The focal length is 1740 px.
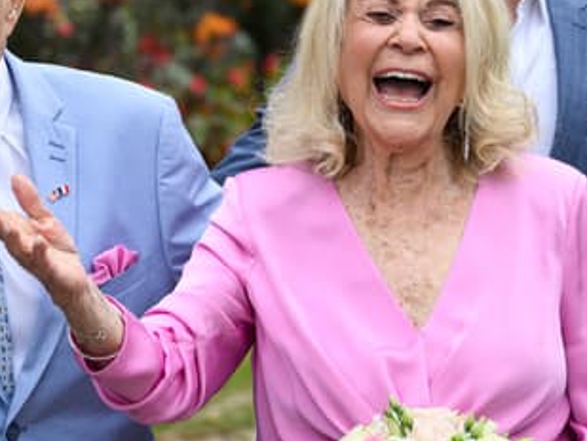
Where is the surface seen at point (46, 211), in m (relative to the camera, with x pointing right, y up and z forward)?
(-0.41, 0.01, 2.86)

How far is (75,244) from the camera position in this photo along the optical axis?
309 centimetres

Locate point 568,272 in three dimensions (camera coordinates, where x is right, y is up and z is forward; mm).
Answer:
(481, -92, 3112)

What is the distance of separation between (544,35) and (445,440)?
1319mm

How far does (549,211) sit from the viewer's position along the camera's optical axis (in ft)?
10.2

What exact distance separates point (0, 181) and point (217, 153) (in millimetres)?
8114

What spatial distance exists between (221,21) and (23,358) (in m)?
9.09

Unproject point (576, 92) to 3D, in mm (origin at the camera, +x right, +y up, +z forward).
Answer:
(579, 264, 3643)

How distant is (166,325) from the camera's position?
3.00 meters

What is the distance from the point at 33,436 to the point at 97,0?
9083 millimetres

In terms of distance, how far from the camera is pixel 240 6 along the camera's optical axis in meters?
14.3

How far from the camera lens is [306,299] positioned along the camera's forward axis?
3.06 metres

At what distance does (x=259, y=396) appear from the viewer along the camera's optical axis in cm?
314

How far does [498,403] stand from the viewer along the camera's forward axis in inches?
118

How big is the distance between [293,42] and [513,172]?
550 mm

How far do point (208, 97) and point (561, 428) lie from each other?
884 cm

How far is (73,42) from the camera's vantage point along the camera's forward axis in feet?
36.0

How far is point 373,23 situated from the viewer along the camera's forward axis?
309 centimetres
